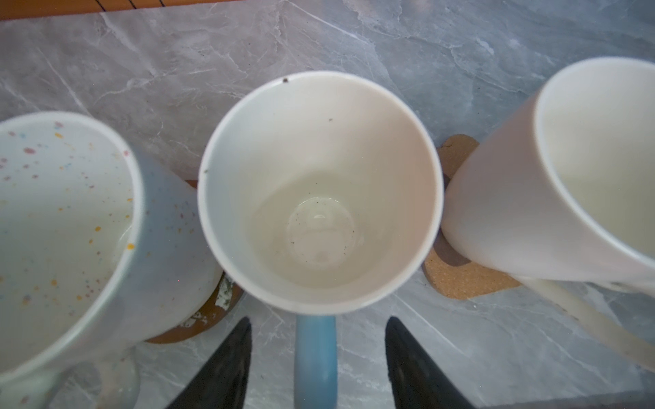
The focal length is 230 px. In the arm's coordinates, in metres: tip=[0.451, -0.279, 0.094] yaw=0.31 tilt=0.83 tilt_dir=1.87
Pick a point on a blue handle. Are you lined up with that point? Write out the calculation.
Blue handle: pixel (316, 353)
Spot straight below the gripper: (317, 333)
Gap right in the picture ≈ -0.001 m
Gap up in the picture ≈ -0.002 m
Picture right, in the arm's axes = (cos(yaw), sin(yaw)) = (cos(0.31), sin(0.31)) = (0.952, 0.305)
Picture up, in the arm's axes = (-sin(yaw), cos(yaw)) = (-0.305, 0.952)
Move = gap right × picture right + gap up × picture up = -0.001 × (0.952, 0.305) + (-0.002) × (-0.305, 0.952) = (0.000, -0.002) m
Target = tip + move = (0.451, -0.279) + (0.000, -0.002) = (0.451, -0.281) m
Distance to move = √(0.000² + (-0.002)²) = 0.002 m
Lined up (within 0.02 m)? 0.002 < 0.02, so yes
